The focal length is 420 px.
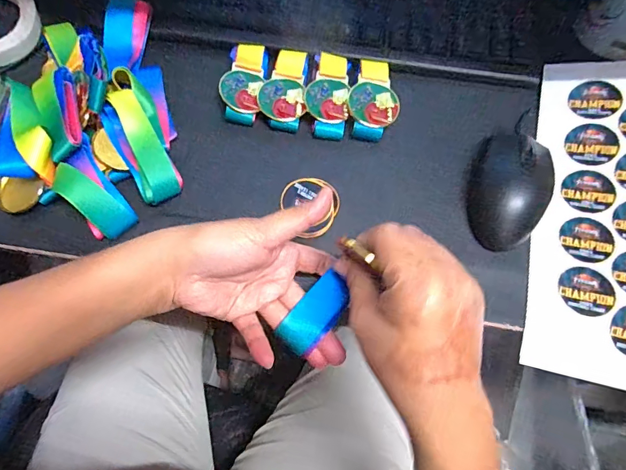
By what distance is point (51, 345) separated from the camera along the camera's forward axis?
253 millimetres

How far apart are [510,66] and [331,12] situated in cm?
18.8

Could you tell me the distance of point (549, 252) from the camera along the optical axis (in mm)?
377

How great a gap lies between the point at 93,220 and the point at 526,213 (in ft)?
1.18

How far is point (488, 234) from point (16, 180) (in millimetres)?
408

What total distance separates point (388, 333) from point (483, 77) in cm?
32.4

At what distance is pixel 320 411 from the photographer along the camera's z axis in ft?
1.44

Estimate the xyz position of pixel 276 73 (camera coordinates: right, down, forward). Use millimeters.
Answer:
(-37, -154, 408)

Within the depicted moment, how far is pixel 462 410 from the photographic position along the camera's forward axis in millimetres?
238

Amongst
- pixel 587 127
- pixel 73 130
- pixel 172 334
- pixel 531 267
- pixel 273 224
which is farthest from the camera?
pixel 172 334

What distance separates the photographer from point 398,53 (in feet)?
1.44

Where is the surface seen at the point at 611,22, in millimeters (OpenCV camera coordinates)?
(293, -209, 453)

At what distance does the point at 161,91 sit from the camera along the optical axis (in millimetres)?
401

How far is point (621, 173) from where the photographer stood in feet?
1.32

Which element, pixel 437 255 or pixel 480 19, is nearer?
pixel 437 255

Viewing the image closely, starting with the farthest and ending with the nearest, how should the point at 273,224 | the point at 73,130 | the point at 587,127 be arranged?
the point at 587,127 → the point at 73,130 → the point at 273,224

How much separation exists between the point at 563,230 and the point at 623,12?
0.23 m

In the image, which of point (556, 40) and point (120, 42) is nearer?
point (120, 42)

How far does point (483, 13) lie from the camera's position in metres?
0.45

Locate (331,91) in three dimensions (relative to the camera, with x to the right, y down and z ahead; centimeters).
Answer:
(1.6, -13.5, 40.8)

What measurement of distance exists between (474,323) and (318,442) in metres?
0.26

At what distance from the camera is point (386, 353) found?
0.782 ft
